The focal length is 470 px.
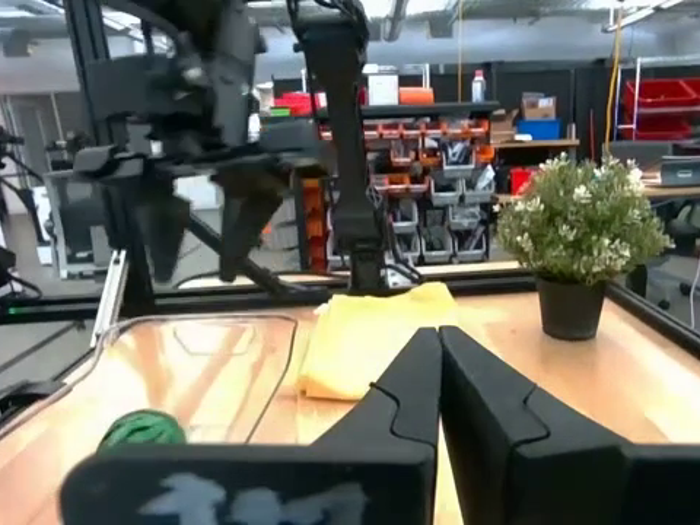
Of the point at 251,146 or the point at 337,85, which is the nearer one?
the point at 251,146

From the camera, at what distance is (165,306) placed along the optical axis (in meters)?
0.759

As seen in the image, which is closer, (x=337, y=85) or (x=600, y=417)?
(x=600, y=417)

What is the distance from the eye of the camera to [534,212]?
1.662 feet

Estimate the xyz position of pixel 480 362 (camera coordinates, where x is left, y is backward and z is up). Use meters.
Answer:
(-0.023, -0.082, -0.018)

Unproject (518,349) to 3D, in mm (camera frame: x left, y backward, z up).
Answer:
(-199, -541, -102)

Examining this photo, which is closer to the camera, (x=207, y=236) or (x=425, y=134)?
(x=207, y=236)

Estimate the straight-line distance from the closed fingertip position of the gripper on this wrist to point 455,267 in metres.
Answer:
0.760

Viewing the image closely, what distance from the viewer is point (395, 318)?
0.617 meters

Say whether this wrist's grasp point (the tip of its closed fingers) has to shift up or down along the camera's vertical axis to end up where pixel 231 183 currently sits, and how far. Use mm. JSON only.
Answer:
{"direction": "up", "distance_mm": 70}

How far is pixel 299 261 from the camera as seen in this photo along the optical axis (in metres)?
2.673

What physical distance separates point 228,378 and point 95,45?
0.479 meters

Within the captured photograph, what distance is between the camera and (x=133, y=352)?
628 mm

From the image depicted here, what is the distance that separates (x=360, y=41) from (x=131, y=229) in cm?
42.8

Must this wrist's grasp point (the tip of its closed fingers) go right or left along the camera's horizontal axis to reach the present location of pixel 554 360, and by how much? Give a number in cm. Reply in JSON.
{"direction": "right", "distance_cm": 20.8}

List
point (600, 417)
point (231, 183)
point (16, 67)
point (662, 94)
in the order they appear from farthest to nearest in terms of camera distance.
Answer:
point (16, 67) → point (662, 94) → point (600, 417) → point (231, 183)

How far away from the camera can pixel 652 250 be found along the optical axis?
47.4 centimetres

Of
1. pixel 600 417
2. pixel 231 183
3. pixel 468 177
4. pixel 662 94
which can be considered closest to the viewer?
pixel 231 183

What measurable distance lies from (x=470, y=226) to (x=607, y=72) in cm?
220.6

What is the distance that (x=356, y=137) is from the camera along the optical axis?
25.27 inches

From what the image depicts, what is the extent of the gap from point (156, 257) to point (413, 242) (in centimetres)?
199.4

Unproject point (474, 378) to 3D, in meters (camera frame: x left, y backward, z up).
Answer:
(-0.020, -0.076, -0.019)

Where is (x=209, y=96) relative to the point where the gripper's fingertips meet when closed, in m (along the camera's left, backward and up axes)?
(0.111, -0.208, 0.127)

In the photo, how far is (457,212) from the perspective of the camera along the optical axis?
2188mm

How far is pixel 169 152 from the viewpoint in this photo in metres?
0.327

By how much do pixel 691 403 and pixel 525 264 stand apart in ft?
0.696

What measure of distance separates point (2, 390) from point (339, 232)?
7.709 ft
